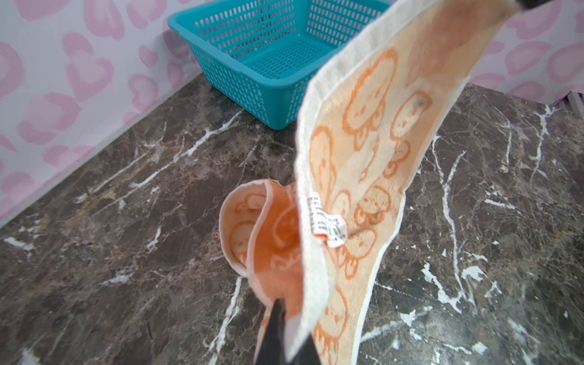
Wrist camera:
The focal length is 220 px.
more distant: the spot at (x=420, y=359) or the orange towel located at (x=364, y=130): the spot at (x=420, y=359)
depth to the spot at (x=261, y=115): 357 millimeters
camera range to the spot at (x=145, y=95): 404 millimeters
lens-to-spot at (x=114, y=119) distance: 370 millimeters
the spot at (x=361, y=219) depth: 262 millimeters
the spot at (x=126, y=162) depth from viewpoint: 320 millimeters
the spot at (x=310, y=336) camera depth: 72 millimeters
